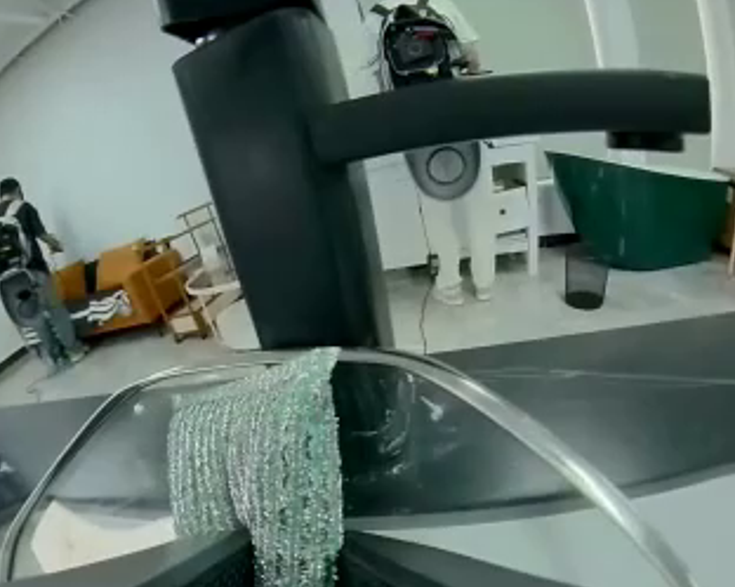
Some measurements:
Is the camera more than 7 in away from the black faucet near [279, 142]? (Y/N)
N.
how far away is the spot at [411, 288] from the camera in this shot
I'd estimate 2.206 m.
